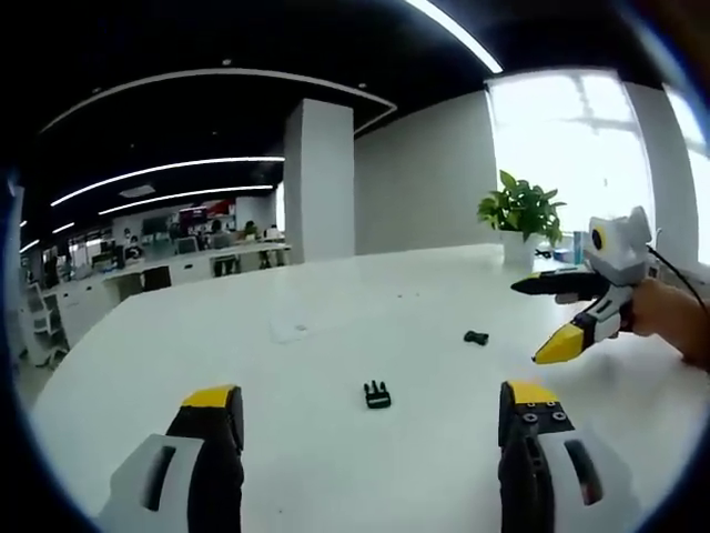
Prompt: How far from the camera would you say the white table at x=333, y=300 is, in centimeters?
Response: ~42.8 cm

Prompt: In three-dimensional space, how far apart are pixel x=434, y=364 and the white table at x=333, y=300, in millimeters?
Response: ~250 mm

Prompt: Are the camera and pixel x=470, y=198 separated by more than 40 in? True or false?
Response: true

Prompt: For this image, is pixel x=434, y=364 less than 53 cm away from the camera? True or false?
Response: true

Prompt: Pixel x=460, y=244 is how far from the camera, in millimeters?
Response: ~2415 mm

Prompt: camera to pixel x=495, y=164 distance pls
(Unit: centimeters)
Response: ~193.0 cm

